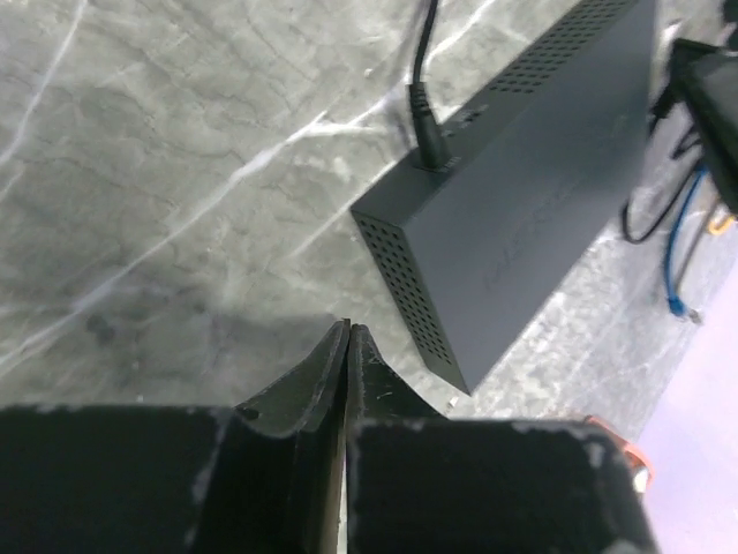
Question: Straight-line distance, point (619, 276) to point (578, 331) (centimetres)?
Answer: approximately 6cm

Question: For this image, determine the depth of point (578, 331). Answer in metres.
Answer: approximately 0.33m

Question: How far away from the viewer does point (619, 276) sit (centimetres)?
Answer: approximately 35cm

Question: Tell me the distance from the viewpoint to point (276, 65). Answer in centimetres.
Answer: approximately 11cm

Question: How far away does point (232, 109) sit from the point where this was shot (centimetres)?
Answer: approximately 11cm

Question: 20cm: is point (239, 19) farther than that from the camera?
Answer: no

